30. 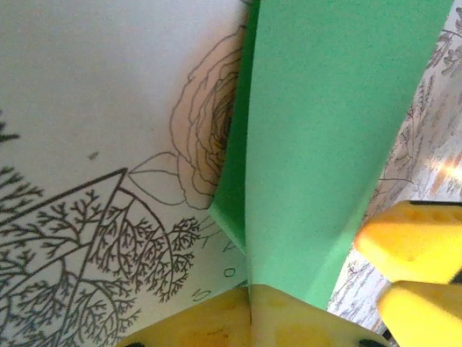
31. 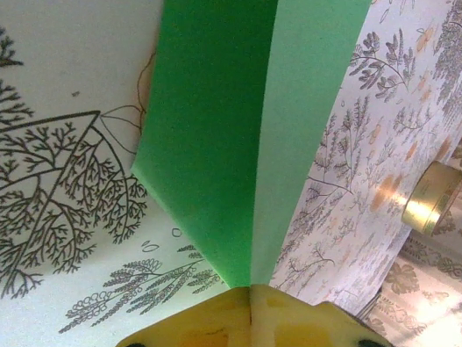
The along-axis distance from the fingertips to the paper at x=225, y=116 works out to 7 millimetres.
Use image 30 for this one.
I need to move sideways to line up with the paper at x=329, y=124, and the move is 23 millimetres to the right.
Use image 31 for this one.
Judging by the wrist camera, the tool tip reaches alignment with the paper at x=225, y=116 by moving up.
